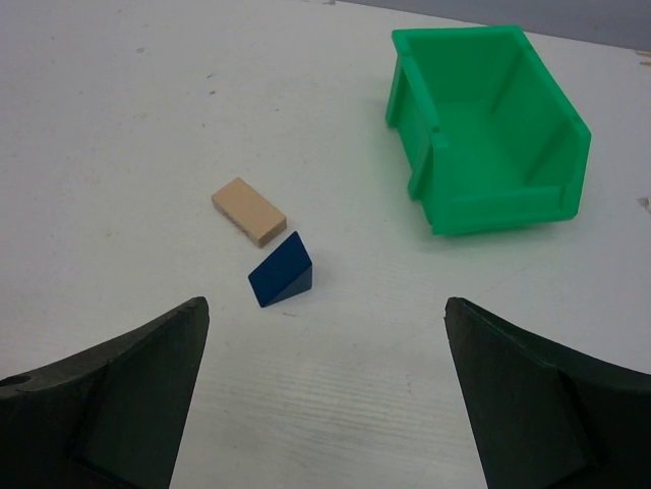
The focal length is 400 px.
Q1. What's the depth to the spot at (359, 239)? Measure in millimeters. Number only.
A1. 323

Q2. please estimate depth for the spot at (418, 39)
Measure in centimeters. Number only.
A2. 34.5

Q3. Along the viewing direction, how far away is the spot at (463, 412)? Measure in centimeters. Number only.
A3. 26.0

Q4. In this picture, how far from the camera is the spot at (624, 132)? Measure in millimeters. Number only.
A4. 408

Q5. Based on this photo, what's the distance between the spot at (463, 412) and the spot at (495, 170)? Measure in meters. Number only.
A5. 0.221

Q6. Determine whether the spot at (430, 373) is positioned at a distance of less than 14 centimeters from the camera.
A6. no

